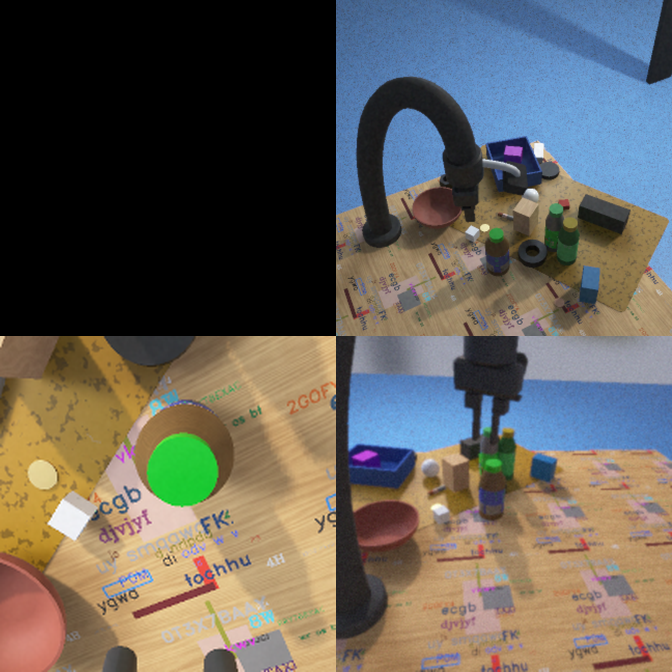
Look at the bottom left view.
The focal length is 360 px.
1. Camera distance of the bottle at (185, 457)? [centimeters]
15.3cm
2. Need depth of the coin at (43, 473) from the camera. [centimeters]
27.8cm
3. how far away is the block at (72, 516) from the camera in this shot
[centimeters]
26.4cm
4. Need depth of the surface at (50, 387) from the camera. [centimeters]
26.2cm
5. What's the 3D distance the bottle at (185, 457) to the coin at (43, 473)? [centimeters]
16.3cm
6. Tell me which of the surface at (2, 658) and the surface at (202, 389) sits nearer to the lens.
The surface at (202, 389)
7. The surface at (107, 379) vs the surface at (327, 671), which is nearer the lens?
The surface at (107, 379)
